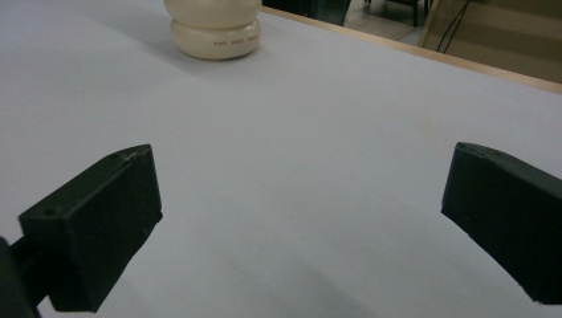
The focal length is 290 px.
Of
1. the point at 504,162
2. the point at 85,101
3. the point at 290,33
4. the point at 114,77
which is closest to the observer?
the point at 504,162

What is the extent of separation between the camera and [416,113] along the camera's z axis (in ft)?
0.836

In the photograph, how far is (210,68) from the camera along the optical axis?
30.0 centimetres

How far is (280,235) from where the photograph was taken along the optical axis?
0.502 feet

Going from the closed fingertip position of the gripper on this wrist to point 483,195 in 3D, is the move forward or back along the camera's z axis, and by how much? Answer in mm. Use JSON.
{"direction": "back", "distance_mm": 34}

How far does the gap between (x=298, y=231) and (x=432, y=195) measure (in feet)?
0.296

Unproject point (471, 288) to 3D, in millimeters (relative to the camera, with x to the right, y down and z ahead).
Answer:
(90, 61, 135)

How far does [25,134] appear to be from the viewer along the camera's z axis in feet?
0.666

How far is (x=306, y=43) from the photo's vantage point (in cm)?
37.7

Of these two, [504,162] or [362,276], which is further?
[362,276]

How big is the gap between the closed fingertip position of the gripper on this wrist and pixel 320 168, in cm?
8.3

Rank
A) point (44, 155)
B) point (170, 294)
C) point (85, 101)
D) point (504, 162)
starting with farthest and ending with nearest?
point (85, 101), point (44, 155), point (170, 294), point (504, 162)

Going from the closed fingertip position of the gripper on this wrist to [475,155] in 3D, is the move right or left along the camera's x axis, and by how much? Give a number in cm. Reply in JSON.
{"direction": "right", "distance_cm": 4.6}

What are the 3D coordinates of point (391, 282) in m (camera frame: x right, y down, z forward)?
(0.053, 0.059, 0.136)

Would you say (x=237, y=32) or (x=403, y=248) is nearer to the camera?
(x=403, y=248)

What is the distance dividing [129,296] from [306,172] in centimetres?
11.7

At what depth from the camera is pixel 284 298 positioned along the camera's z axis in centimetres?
12.8

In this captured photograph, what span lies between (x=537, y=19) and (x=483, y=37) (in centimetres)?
17.0

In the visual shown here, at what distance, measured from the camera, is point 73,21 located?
1.260 ft

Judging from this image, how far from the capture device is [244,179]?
18.2 cm

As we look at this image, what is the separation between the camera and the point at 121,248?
7.2 cm

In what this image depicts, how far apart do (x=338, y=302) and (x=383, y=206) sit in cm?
6.7

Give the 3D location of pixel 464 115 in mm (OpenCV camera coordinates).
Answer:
(164, -38, 254)

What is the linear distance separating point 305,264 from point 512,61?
1477 mm

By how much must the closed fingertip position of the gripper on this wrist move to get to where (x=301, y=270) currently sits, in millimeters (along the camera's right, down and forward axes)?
(1, 47, 26)

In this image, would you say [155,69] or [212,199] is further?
[155,69]

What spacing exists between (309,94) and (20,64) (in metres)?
0.285
